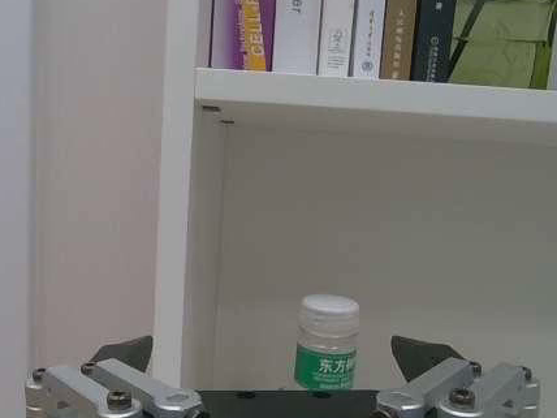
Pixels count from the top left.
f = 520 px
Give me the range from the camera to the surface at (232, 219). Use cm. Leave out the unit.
54.3
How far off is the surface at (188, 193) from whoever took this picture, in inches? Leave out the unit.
11.8
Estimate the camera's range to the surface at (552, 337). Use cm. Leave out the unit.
56.6
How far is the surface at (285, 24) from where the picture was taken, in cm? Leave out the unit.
35.1
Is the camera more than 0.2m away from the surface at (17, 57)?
Yep.
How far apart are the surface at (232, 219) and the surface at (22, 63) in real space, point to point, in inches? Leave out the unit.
10.6
